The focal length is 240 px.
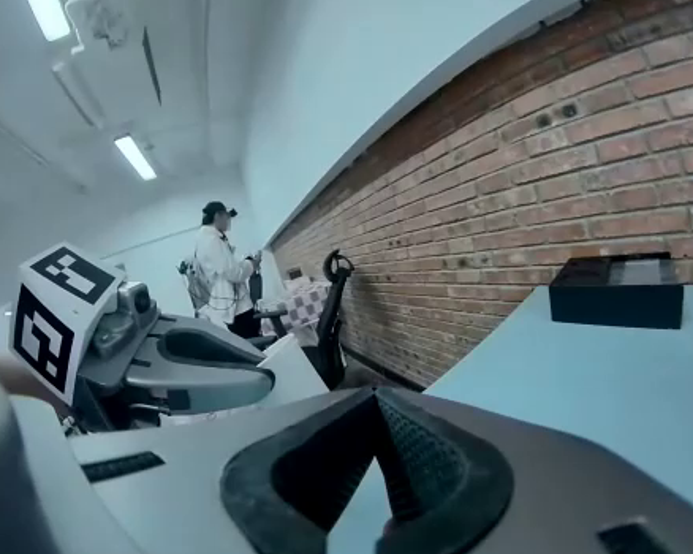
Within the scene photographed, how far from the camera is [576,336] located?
0.315 metres

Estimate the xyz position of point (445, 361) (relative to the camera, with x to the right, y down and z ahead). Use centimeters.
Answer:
(47.6, 41.9, 107.2)

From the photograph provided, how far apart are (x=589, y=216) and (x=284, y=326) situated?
5.655 feet

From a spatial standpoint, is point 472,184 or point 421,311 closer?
point 472,184

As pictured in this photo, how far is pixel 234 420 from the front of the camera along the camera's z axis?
70mm

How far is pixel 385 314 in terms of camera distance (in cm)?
143.8

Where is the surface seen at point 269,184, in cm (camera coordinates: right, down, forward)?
(-83.9, -98.7, 244.6)

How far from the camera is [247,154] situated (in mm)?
3157

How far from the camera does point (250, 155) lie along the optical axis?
2.958 m

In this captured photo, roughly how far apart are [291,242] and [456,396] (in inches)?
108.86

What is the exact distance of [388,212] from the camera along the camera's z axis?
110.2 cm

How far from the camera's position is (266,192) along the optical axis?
105.91 inches

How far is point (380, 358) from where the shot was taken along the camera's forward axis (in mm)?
1727

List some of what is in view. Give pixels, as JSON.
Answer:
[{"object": "brick wall", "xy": [687, 136]}, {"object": "person", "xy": [222, 265]}, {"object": "black box", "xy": [616, 292]}]

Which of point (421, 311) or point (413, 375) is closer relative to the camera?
point (421, 311)

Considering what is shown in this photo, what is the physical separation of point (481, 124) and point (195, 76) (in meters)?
2.871

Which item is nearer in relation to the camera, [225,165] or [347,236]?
[347,236]

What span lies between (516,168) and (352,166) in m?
0.894
